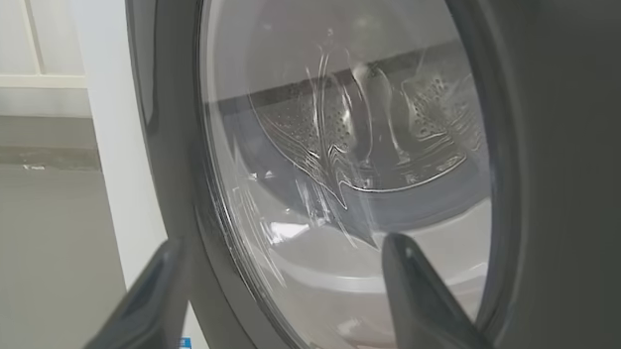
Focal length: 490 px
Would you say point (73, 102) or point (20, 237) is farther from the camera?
Point (73, 102)

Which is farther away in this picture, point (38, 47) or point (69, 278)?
Point (38, 47)

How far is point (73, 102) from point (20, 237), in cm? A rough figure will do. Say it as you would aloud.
Forty-five centimetres

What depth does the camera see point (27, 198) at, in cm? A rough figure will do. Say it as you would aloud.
One hundred one centimetres

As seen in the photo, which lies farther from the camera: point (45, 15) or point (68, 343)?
Point (45, 15)

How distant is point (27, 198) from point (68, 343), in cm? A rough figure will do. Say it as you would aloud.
Forty-seven centimetres

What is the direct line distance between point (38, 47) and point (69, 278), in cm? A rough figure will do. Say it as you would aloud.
Sixty-three centimetres

